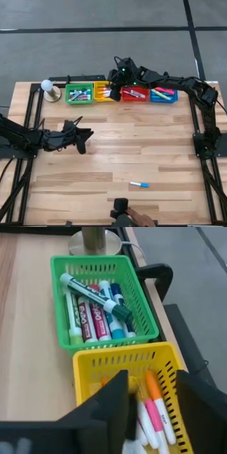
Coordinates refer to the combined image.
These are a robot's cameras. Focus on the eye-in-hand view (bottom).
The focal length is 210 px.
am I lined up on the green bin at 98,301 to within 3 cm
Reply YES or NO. NO
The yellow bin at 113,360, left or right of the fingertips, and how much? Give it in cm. left by 3.2 cm
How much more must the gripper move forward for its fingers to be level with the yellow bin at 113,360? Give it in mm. 115 mm
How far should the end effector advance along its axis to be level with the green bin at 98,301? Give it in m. 0.186 m
